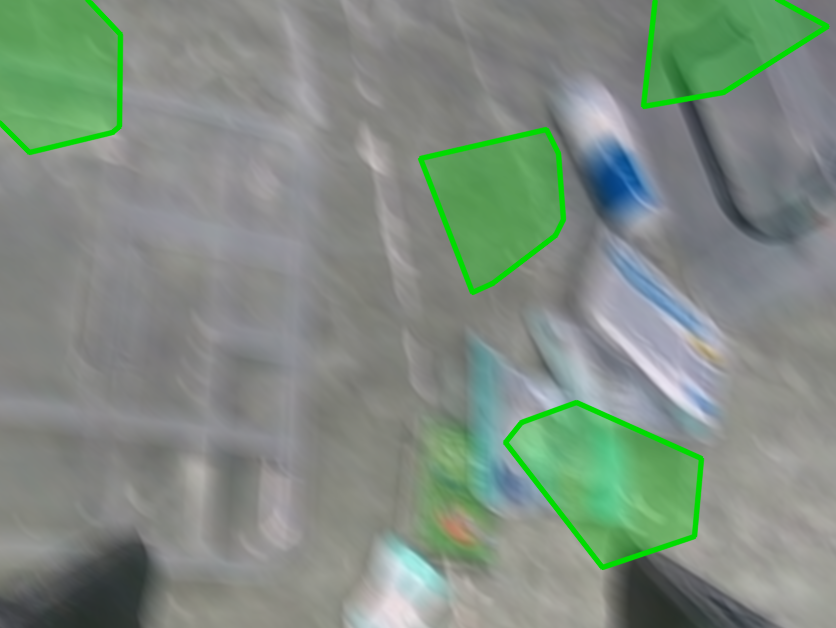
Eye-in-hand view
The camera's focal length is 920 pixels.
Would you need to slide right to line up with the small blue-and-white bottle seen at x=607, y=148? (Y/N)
Y.
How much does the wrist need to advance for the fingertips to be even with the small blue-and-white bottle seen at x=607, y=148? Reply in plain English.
Looks like 14.3 in.
